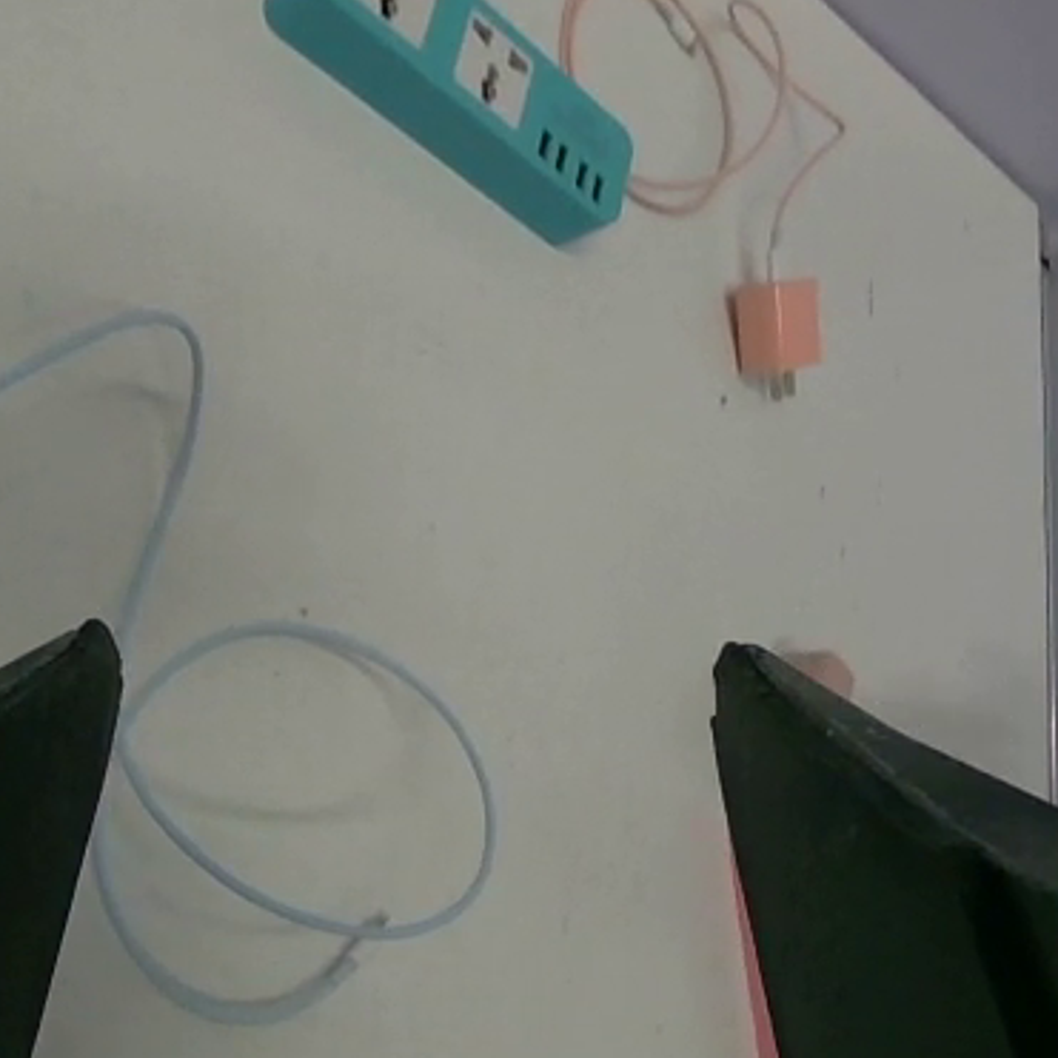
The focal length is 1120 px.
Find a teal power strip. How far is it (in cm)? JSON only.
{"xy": [363, 1], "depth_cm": 37.9}
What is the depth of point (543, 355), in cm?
46.4
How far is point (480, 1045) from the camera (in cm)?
40.6
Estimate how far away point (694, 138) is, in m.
0.55
